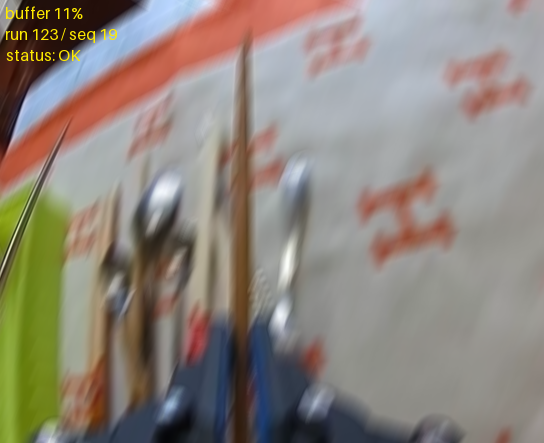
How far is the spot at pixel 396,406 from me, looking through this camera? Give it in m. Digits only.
0.172

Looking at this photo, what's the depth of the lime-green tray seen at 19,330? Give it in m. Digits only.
0.240

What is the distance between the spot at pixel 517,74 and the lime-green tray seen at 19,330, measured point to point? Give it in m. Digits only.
0.399

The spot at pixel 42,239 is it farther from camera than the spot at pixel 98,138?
no

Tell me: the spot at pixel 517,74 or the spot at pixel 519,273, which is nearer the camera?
spot at pixel 519,273

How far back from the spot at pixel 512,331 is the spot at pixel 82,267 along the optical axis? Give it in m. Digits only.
0.138

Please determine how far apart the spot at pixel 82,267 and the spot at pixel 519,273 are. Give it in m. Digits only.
0.318

